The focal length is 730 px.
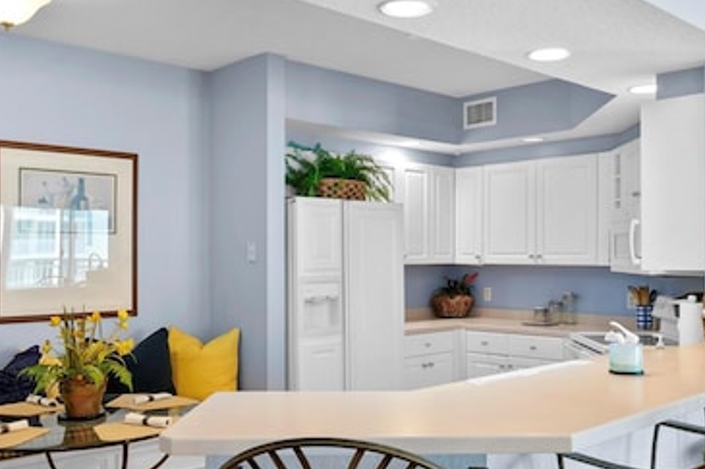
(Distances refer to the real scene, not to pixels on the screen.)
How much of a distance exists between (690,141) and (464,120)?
2.66 m

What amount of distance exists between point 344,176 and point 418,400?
2.95 meters

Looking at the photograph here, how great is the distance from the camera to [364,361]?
463cm

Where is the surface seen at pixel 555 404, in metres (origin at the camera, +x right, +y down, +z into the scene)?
(0.52, 0.44, 1.82)

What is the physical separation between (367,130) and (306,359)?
1.69 m

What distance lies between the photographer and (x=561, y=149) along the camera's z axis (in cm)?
550

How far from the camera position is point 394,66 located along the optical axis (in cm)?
480

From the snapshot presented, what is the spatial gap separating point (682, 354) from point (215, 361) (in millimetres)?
2678

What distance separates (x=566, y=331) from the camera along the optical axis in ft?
16.9

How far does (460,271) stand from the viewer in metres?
6.35

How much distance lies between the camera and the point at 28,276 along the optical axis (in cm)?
411

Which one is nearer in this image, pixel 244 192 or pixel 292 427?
pixel 292 427

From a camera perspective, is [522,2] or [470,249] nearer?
[522,2]

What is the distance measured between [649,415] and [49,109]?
364 cm

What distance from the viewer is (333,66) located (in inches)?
188

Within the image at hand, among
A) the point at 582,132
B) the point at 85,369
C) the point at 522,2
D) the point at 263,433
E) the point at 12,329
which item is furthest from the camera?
the point at 582,132

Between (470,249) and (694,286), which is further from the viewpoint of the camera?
(470,249)

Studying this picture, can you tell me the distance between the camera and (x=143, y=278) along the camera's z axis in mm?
4534

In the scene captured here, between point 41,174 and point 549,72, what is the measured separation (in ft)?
9.14

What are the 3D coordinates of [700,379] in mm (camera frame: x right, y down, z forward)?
(1049, 437, 2116)

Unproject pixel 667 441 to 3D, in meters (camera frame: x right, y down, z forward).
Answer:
(1.06, 0.70, 2.36)

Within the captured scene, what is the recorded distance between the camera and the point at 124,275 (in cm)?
444

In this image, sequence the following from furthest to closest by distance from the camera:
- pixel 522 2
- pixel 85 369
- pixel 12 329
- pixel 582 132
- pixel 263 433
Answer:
pixel 582 132 > pixel 12 329 > pixel 85 369 > pixel 522 2 > pixel 263 433
